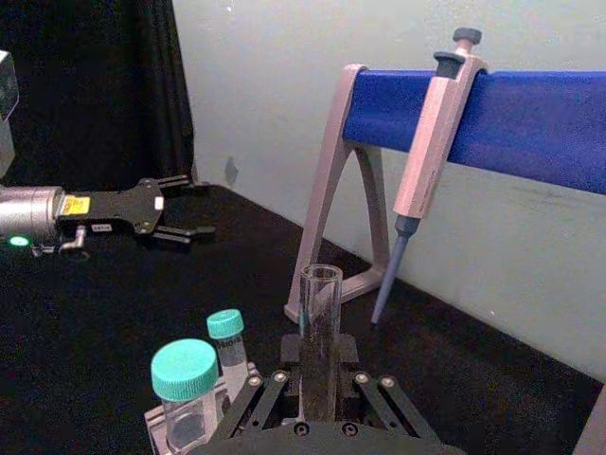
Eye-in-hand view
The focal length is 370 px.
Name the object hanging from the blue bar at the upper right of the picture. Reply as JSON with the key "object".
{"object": "pipette"}
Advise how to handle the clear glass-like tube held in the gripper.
Grip it gently and keep it upright.
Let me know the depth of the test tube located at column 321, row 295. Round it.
Roughly 14 centimetres from the viewpoint.
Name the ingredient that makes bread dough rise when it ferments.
Yeast
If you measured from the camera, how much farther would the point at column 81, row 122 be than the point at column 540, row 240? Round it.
50 centimetres.
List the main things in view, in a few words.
Pipette on a stand, clear tube, two capped containers, robot grippers, black curtain
